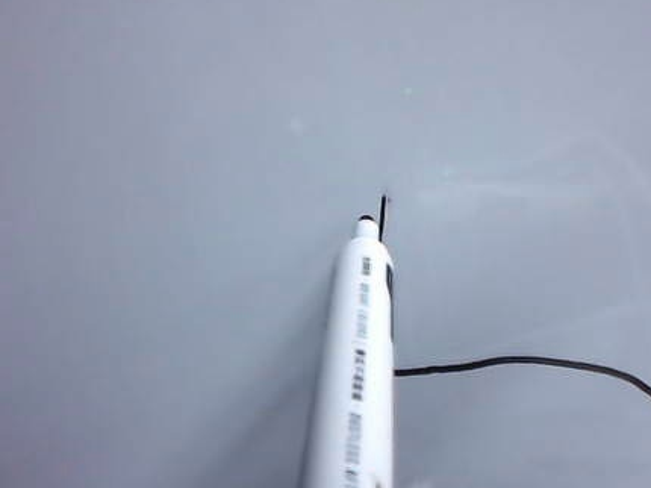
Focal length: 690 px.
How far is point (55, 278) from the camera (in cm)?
22.9
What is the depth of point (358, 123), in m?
0.183
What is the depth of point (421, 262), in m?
0.191
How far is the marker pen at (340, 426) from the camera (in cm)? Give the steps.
Physical span ≈ 1.3 cm
Opposite edges: (310, 422), (393, 435)
Span in pixels = √((393 − 310)² + (435 − 422)²) = 84 px
Distance from the camera = focal length × physical span / span in pixels = 690 × 1.3 / 84 = 10.7 cm
